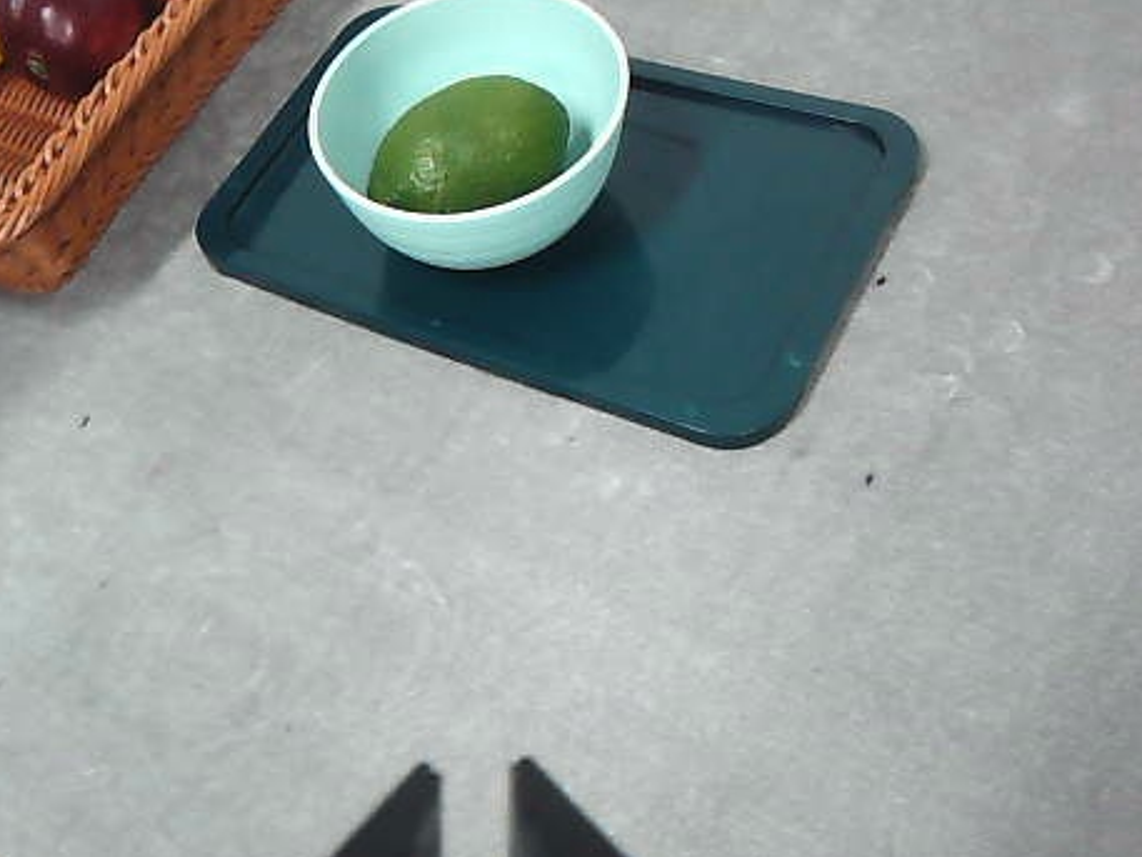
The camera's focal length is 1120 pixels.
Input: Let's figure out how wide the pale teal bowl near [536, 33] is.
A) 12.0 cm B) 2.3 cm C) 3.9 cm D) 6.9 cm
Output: A)
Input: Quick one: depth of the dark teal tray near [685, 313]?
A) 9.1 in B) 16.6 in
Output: B)
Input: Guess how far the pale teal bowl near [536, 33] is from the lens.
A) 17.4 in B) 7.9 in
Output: A)
